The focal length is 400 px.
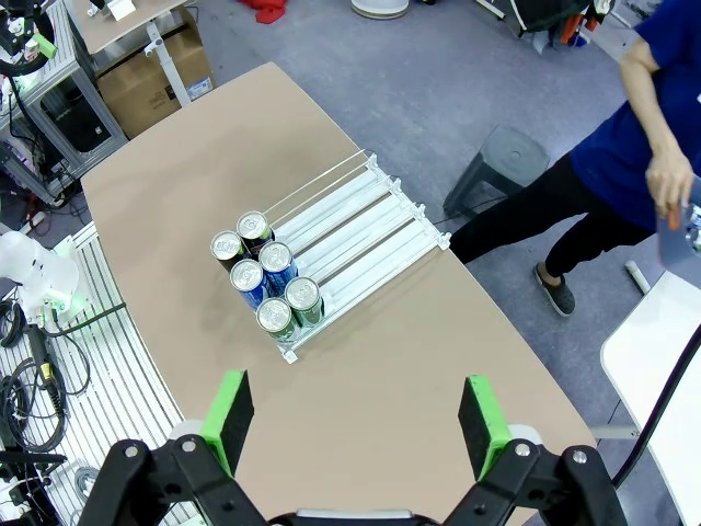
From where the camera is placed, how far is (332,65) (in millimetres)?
2059

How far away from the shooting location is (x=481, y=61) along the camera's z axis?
2.128 m

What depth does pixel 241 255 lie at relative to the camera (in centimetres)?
63.6

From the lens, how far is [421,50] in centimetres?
213.0

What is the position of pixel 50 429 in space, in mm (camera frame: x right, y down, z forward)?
(-751, 392, 731)

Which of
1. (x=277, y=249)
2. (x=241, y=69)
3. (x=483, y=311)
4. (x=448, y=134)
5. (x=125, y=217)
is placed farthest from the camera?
(x=241, y=69)

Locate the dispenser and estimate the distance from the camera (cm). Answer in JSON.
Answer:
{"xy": [363, 235], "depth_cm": 75.8}

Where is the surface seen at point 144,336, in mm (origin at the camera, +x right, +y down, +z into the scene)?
(-403, 125, 695)

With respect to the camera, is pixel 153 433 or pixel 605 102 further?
pixel 605 102

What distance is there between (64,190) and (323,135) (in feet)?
5.881

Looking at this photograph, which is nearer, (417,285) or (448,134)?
(417,285)

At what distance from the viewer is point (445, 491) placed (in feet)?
1.977

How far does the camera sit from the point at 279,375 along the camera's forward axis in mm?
674

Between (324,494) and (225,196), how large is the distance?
61.6 centimetres

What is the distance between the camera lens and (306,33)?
216.0 centimetres

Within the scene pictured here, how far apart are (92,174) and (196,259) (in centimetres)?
41.4

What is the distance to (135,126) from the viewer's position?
71.93 inches

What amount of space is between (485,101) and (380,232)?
1.708 m
